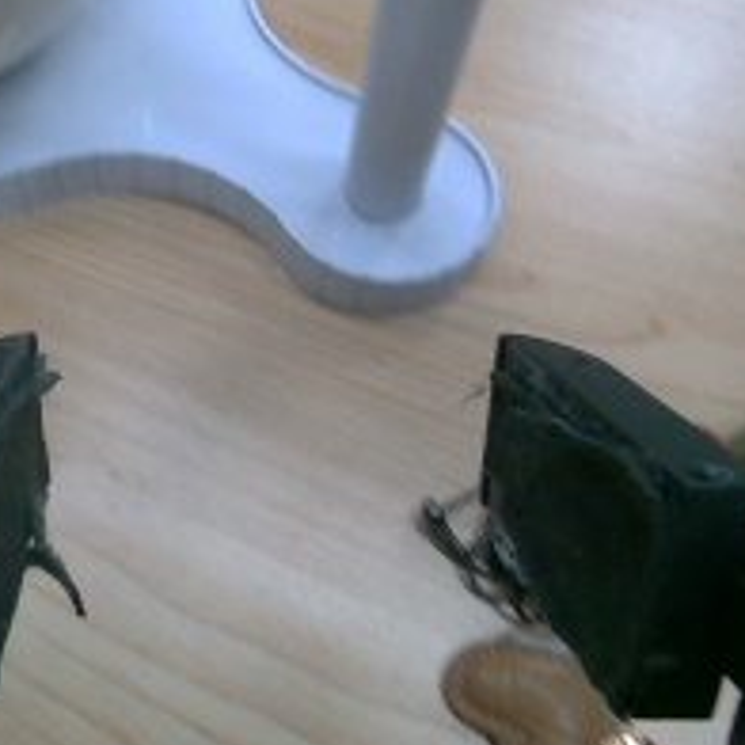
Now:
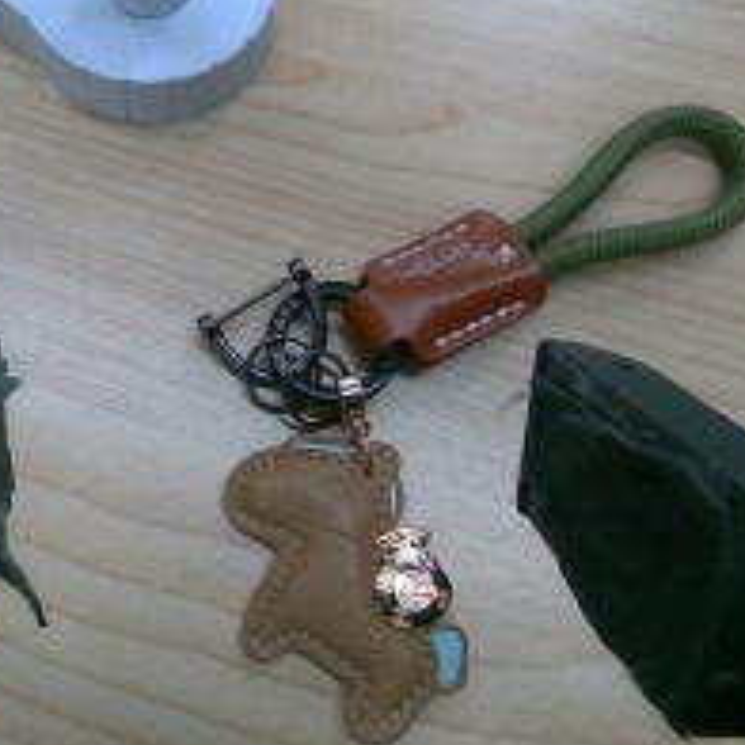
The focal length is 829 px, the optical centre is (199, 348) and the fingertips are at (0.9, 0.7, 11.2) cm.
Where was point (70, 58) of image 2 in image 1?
[310, 251]
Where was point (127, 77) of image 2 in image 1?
[361, 272]
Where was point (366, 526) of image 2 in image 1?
[589, 728]
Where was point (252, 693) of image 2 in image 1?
out of view
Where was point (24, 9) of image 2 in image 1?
[272, 205]
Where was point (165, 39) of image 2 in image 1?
[396, 243]
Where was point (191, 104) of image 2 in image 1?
[414, 300]
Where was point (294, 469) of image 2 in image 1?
[517, 663]
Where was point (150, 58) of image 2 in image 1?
[382, 257]
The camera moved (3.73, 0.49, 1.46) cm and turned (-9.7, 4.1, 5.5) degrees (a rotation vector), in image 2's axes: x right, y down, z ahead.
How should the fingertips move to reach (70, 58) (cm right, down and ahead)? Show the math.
Match in image 1: (310, 251)
Lens distortion: small
Without the rotation = (310, 251) rotated by (9.7, -4.1, -5.5) degrees = (236, 98)
Shift in x = 236 - 70 = 166 px
Pixels from centre = 236 - 199 = 37 px
Depth = (focal length * move right - pixels from centre * move ahead) / shift = (829 * 3.73 - 37 * 1.46) / 166 = (3092.17 - 54.02) / 166 = 3038.15 / 166 = 18.3 cm
Right of the camera = (x - centre x) * depth / focal length = (70 - 199) * 18.3 / 829 = -2.8 cm
Down from the camera = (y - centre y) * depth / focal length = (58 - 348) * 18.3 / 829 = -6.4 cm
From the fingertips = (right, down, depth) - fingertips = (-2.8, -6.4, 18.3) - (0.9, 0.7, 11.2) = (-3.7, -7.1, 7.1) cm
Between the fingers? no
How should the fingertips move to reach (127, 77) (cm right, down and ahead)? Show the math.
Match in image 1: (361, 272)
Lens distortion: small
Without the rotation = (361, 272) rotated by (9.7, -4.1, -5.5) degrees = (289, 116)
Shift in x = 289 - 127 = 162 px
Pixels from centre = 289 - 199 = 90 px
Depth = (focal length * move right - pixels from centre * move ahead) / shift = (829 * 3.73 - 90 * 1.46) / 162 = (3092.17 - 131.4) / 162 = 2960.77 / 162 = 18.3 cm
Right of the camera = (x - centre x) * depth / focal length = (127 - 199) * 18.3 / 829 = -1.6 cm
Down from the camera = (y - centre y) * depth / focal length = (77 - 348) * 18.3 / 829 = -6.0 cm
From the fingertips = (right, down, depth) - fingertips = (-1.6, -6.0, 18.3) - (0.9, 0.7, 11.2) = (-2.5, -6.7, 7.1) cm
Between the fingers? no
